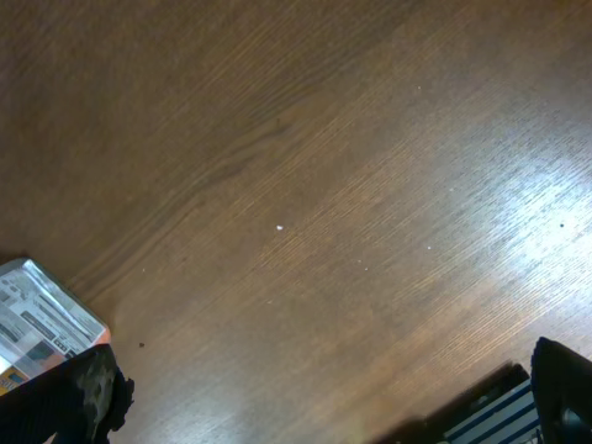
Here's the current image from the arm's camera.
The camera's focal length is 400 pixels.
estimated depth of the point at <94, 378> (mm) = 81
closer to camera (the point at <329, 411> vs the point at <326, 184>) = point at <326, 184>
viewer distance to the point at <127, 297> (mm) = 380
